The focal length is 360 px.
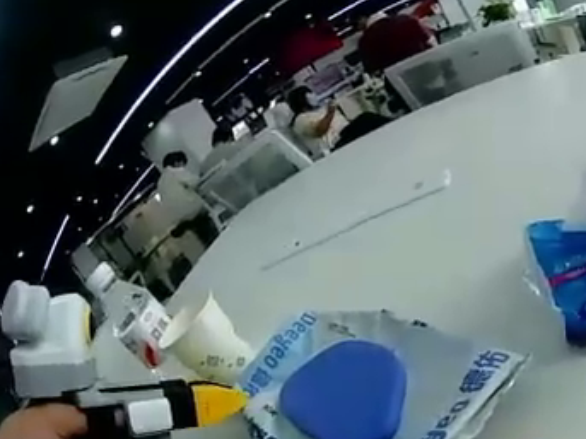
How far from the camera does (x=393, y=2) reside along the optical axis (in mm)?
4749

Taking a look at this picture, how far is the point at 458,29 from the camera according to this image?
4.111 metres

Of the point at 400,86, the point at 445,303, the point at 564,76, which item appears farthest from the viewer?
the point at 400,86

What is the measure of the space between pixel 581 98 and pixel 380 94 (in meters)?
2.789

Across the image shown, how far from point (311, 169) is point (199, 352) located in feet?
2.640

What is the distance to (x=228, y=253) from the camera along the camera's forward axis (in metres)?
0.836

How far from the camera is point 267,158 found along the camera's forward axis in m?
1.168

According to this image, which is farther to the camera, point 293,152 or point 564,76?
point 293,152

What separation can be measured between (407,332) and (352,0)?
234.02 inches

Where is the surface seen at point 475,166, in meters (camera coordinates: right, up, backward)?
(0.215, 0.072, -0.396)

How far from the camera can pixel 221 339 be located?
310 mm

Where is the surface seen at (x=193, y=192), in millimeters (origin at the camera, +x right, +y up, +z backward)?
(-1004, 301, -3529)

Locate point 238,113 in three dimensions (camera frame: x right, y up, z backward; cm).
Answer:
(-65.4, 116.1, -384.5)

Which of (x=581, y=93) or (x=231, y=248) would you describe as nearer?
(x=581, y=93)

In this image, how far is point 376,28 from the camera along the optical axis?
2579 millimetres

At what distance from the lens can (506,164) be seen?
0.352 metres

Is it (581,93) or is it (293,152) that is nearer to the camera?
(581,93)

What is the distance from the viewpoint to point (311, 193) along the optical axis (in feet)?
2.565

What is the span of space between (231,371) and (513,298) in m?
0.248

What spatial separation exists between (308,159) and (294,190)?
253 mm

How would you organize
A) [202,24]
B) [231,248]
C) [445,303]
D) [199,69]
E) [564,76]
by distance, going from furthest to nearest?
[199,69] → [202,24] → [231,248] → [564,76] → [445,303]

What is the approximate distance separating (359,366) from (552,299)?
12.0 cm

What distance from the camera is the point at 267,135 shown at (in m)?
1.106
